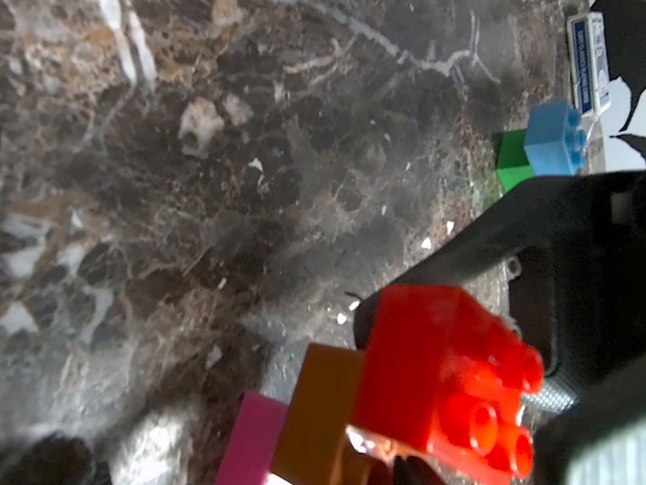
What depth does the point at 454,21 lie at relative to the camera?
258mm

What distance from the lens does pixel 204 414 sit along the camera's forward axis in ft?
0.379

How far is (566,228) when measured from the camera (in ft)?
0.467

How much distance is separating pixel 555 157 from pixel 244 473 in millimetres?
247

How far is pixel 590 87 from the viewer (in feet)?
1.569

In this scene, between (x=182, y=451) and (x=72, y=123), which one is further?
(x=182, y=451)

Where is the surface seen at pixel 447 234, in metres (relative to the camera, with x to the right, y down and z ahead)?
(0.061, -0.004, 0.241)

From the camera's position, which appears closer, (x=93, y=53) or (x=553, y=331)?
(x=93, y=53)

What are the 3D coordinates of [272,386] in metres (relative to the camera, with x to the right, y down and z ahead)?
(-0.017, 0.042, 0.137)

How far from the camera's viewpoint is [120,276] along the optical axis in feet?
0.316

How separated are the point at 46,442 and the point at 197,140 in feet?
0.248

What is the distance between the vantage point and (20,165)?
0.079 metres

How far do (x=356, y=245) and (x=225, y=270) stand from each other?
0.219 feet

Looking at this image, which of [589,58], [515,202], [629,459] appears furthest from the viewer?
[589,58]

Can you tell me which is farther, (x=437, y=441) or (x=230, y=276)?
(x=230, y=276)

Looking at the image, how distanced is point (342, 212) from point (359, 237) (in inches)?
0.58

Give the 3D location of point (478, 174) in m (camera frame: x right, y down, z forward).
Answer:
(0.088, -0.038, 0.279)

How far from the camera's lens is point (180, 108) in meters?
0.110

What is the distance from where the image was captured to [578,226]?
0.144m

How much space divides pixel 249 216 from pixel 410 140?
0.109 m

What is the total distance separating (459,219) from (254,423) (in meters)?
0.174

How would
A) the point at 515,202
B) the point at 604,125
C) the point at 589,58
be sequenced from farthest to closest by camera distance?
the point at 604,125, the point at 589,58, the point at 515,202

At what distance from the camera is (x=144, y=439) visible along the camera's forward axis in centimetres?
10.1
